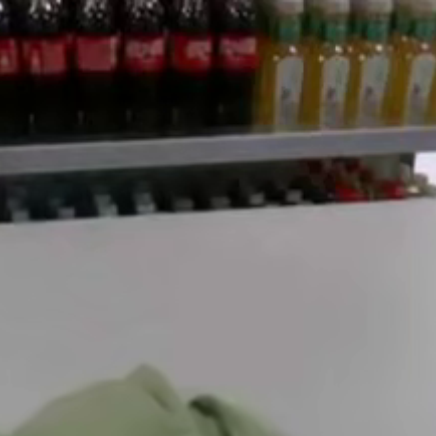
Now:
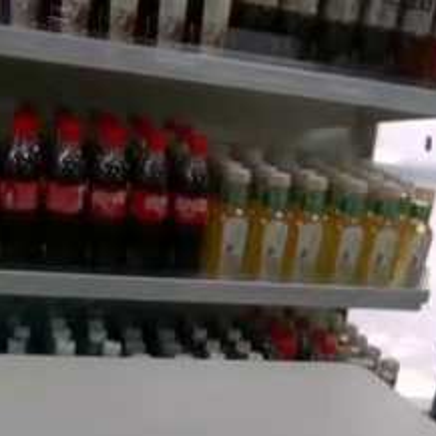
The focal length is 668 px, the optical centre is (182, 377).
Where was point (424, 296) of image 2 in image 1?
out of view
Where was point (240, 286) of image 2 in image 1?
[297, 138]
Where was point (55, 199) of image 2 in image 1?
[85, 57]
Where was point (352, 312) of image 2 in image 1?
[422, 159]
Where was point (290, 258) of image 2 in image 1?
[353, 99]
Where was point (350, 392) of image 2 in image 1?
out of view
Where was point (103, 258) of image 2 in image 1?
[145, 120]
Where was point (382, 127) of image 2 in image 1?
out of view
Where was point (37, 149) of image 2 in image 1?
out of view
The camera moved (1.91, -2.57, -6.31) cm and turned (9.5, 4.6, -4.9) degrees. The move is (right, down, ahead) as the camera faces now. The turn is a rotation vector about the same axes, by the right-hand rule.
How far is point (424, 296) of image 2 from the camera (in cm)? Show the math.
Match in image 1: out of view, so can't triangulate
Depth by eye: about 129.3 cm
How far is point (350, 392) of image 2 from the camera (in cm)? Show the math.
Match in image 1: out of view, so can't triangulate
Depth by eye: about 61.8 cm
